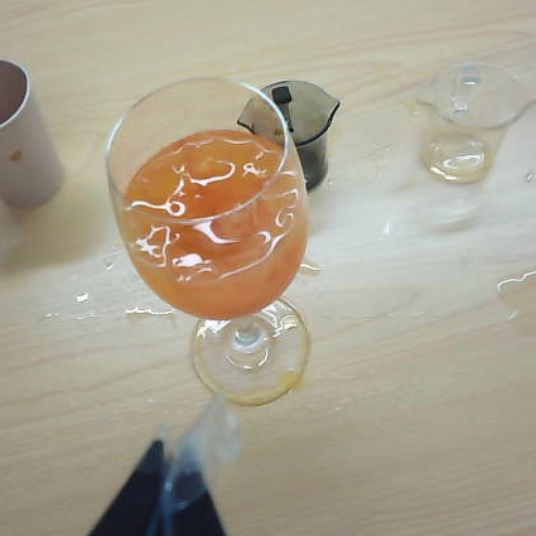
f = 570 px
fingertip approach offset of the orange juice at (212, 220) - 4.3 in.
